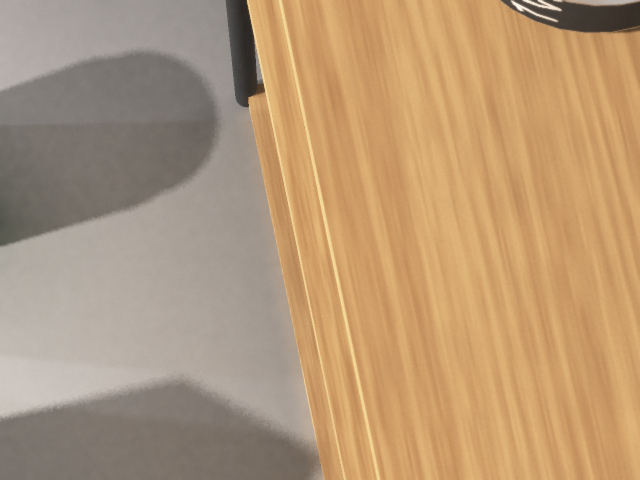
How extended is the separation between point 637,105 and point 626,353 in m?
0.073

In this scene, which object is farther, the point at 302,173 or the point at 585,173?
the point at 302,173

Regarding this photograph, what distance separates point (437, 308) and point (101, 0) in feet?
1.908

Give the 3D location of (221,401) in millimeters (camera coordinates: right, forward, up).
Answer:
(-47, 1253, -76)

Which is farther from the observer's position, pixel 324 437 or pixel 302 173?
pixel 324 437

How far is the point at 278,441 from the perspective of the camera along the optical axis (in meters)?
1.249

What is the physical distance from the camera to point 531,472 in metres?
0.738

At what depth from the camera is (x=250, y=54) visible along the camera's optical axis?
3.941 feet

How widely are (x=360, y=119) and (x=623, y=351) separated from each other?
0.100 meters

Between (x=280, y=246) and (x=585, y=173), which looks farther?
(x=280, y=246)

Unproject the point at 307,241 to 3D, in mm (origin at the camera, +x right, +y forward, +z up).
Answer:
(-5, 1002, -1)

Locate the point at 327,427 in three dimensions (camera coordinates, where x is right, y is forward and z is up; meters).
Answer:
(0.003, 1.233, -0.087)

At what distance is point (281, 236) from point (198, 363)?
72mm

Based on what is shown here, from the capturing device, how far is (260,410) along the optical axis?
4.107ft

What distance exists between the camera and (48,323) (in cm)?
126.1

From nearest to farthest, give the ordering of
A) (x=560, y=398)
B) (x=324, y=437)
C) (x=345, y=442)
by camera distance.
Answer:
(x=560, y=398) < (x=345, y=442) < (x=324, y=437)

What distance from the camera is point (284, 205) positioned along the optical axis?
1.256m

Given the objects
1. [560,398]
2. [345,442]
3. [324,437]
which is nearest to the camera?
[560,398]

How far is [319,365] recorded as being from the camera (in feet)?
4.065

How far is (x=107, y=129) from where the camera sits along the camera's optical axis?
1.281 m

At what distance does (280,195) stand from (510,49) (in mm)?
499

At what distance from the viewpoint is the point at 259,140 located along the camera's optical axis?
1.263 meters

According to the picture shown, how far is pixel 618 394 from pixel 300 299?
0.512m
